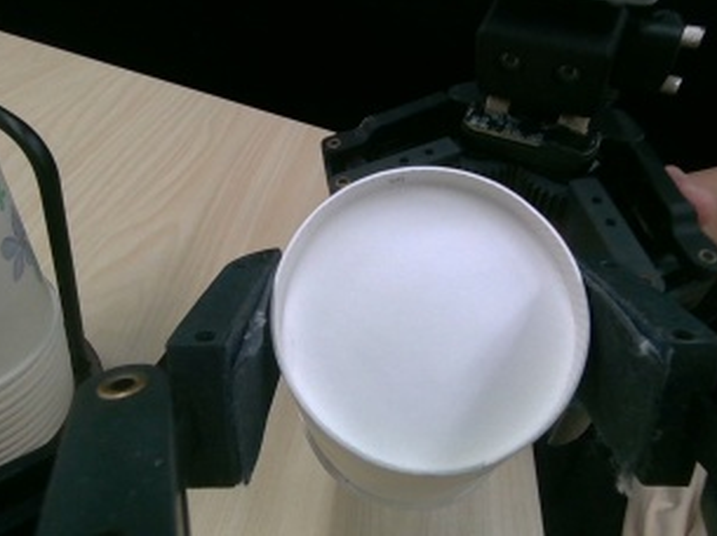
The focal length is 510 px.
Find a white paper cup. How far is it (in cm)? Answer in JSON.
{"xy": [431, 318], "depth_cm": 8.5}
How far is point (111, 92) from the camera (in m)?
0.436
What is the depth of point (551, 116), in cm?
17.6
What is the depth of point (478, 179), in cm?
8.8
